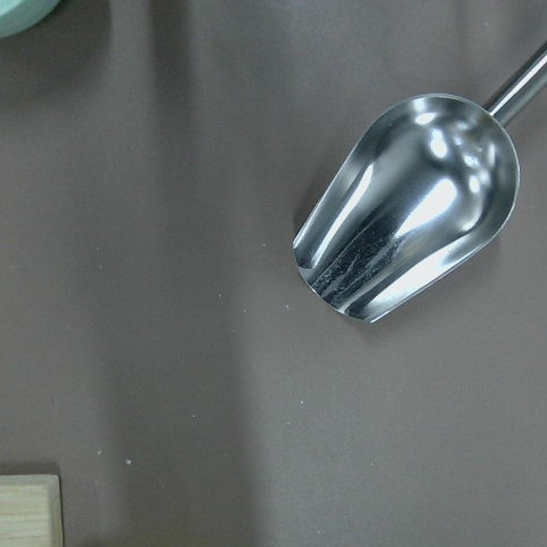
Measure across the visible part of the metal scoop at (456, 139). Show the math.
Actual size ≈ 8.1 cm
Opposite edges: (402, 102), (517, 182)
Apparent size = √((517 - 402)² + (182 - 102)²) = 140 px
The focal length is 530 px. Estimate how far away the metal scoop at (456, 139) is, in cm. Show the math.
Distance from the camera = focal length · actual size / apparent size = 530 · 8.1 / 140 = 30.7 cm
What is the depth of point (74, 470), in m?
0.339
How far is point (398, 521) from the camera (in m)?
0.349
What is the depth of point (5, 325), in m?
0.336
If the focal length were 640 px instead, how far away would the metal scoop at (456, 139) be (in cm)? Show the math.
Distance from the camera = focal length · actual size / apparent size = 640 · 8.1 / 140 = 37.0 cm
